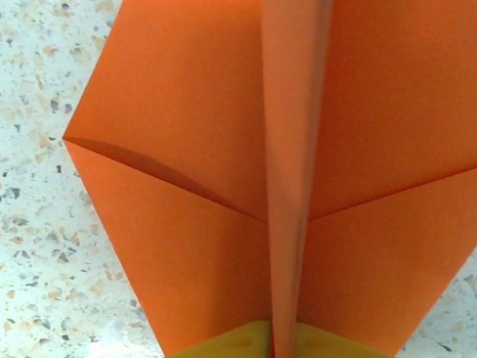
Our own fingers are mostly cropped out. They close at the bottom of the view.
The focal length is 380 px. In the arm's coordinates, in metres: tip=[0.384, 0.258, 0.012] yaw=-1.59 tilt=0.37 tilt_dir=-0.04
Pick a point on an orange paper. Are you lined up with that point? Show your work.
Orange paper: pixel (369, 156)
Going straight down, the gripper lands at: (277, 337)
Offset right in the image ≈ 0.020 m
Offset up in the image ≈ 0.044 m
Image right, in the arm's axes = (cos(yaw), sin(yaw)) = (cos(-1.59), sin(-1.59)) = (-0.019, -1.000)
Image up, in the arm's axes = (-sin(yaw), cos(yaw)) = (1.000, -0.019)
Move = offset right * image right + offset up * image up = 0.020 * (-0.019, -1.000) + 0.044 * (1.000, -0.019) = (0.044, -0.021) m
New position = tip + move = (0.384, 0.258) + (0.044, -0.021) = (0.428, 0.237) m
Length of the move = sqrt(0.044^2 + (-0.021)^2) = 0.049 m
Lined up (within 0.02 m)? 0.049 >= 0.02, so no
